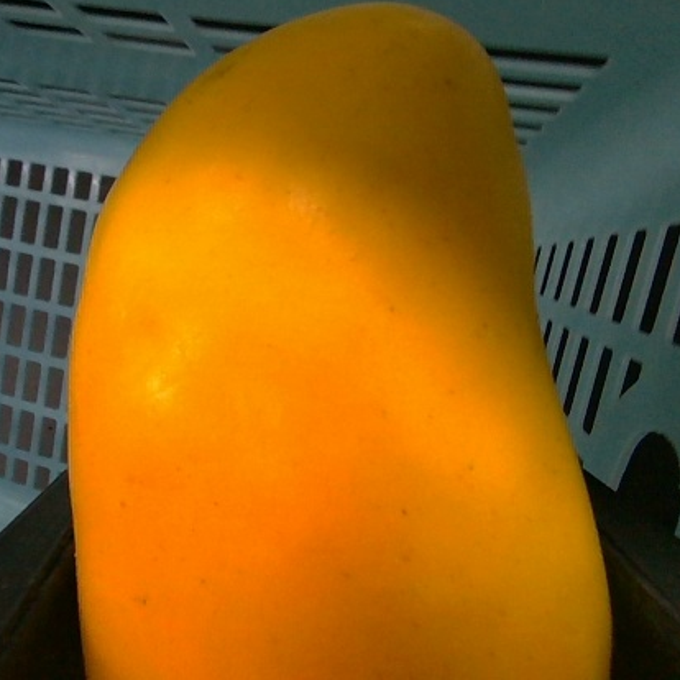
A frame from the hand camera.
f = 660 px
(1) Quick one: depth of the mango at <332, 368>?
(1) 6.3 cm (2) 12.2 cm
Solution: (1) 6.3 cm
